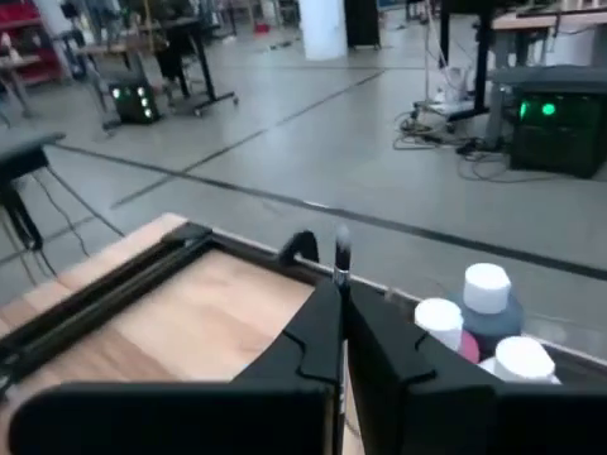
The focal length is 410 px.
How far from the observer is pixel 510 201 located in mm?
2288

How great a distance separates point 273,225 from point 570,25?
203.8cm

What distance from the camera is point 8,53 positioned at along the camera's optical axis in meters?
5.430

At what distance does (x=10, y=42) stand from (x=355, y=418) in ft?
22.323

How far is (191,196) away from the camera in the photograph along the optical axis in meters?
2.850

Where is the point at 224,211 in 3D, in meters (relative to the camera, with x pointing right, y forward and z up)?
(-0.502, 2.603, 0.099)

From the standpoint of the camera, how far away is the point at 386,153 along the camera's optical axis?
3.084 m

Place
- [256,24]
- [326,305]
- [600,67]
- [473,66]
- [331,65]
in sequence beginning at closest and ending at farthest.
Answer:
[326,305] → [600,67] → [473,66] → [331,65] → [256,24]

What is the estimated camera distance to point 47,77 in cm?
574.9

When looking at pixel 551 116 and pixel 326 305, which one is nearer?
pixel 326 305

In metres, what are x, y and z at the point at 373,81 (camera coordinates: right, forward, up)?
(0.828, 4.850, 1.725)

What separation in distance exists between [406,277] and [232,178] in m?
1.638

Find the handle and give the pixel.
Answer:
(342, 258)

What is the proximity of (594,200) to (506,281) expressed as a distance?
2.407m

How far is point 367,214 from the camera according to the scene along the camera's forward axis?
2.353 m

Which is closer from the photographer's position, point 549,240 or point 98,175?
point 549,240

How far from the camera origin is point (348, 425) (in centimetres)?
36.6

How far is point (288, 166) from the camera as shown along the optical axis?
3092 mm
